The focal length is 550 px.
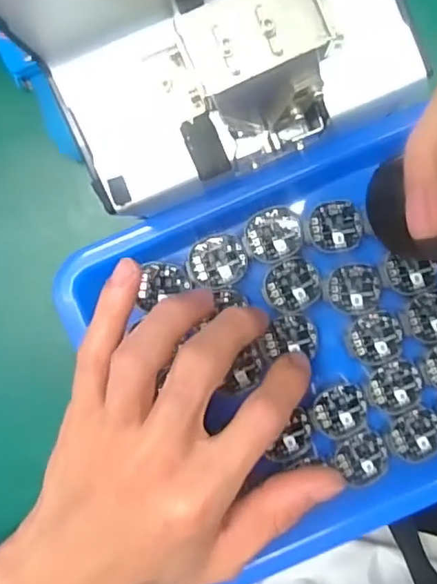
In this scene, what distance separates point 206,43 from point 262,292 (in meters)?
0.123

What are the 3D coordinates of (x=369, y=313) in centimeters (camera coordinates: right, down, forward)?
(7.5, 1.0, 25.8)

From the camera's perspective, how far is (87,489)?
221 millimetres

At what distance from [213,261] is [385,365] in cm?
9.7

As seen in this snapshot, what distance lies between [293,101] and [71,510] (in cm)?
17.6

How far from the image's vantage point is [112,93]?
0.191 metres

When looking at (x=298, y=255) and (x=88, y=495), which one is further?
(x=298, y=255)

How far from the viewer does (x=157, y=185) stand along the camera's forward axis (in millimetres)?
195

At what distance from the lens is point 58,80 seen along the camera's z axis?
19.2cm

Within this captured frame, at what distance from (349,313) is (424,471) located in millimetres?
87

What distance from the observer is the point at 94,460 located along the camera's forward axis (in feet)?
0.716

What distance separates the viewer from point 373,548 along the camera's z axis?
445mm

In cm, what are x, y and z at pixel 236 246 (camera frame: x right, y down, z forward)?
(1.1, -2.1, 26.0)

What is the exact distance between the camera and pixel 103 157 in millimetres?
194

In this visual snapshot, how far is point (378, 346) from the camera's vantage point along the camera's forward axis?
0.848ft

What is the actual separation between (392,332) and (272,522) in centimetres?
10.2

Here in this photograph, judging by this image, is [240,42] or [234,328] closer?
[240,42]

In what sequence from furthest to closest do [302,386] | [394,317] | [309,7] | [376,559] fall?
1. [376,559]
2. [394,317]
3. [302,386]
4. [309,7]

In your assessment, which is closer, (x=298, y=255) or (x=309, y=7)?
(x=309, y=7)

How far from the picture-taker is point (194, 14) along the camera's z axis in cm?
16.7

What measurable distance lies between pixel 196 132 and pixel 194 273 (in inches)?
3.41

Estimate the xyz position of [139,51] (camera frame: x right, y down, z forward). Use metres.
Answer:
(-0.025, -0.080, 0.187)

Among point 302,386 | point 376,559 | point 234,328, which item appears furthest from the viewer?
point 376,559
